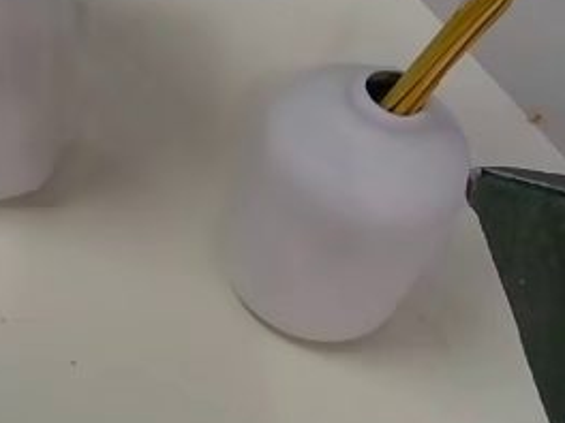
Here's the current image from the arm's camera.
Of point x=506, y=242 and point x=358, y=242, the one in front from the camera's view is point x=506, y=242.
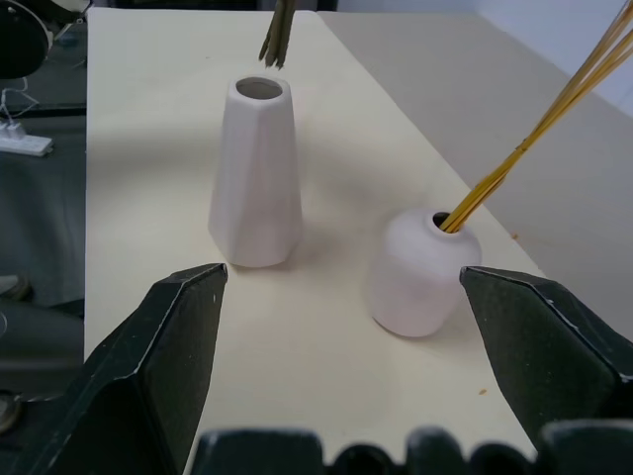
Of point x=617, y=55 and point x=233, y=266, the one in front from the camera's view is point x=617, y=55.
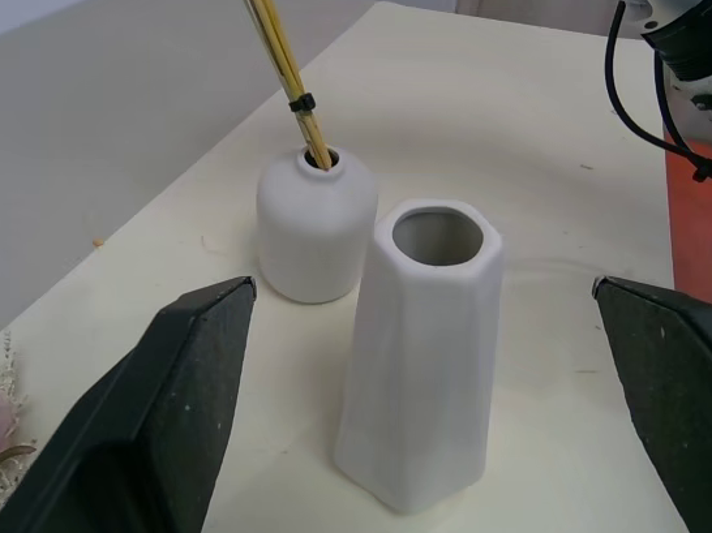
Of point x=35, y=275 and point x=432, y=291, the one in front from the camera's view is point x=432, y=291.
